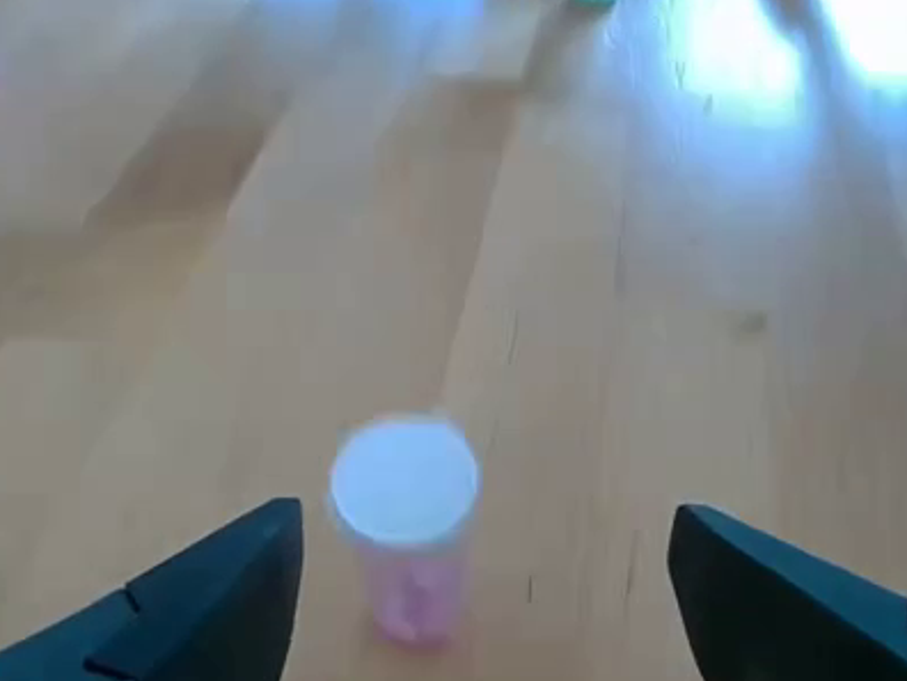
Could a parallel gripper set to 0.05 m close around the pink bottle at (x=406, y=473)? yes
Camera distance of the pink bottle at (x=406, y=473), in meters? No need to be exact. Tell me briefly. The depth is 0.13 m.
